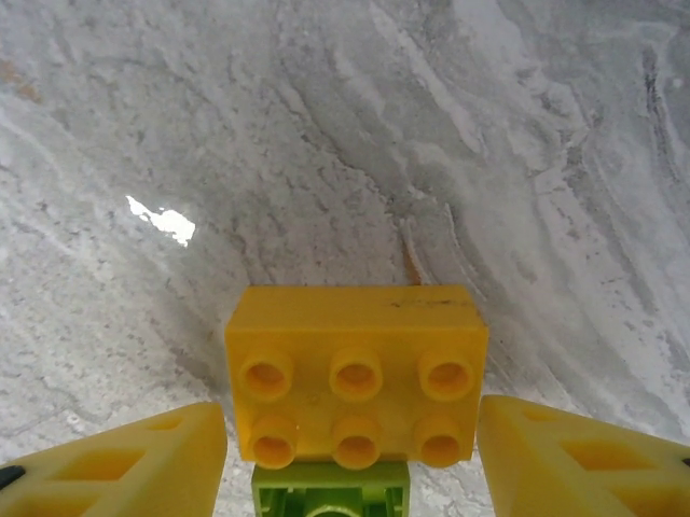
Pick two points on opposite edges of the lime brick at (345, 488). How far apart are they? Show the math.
Actual size ≈ 3.2 cm
Endpoints: (251, 488), (409, 488)
Size in pixels = 409 − 251 = 158 px
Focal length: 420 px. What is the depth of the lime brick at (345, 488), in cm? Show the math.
Depth = focal length × actual size ÷ size in pixels = 420 × 3.2 ÷ 158 = 8.5 cm
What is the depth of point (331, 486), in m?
0.083
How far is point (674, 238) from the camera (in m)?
0.088
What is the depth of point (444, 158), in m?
0.082
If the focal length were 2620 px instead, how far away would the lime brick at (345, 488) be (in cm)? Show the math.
Depth = focal length × actual size ÷ size in pixels = 2620 × 3.2 ÷ 158 = 53.1 cm
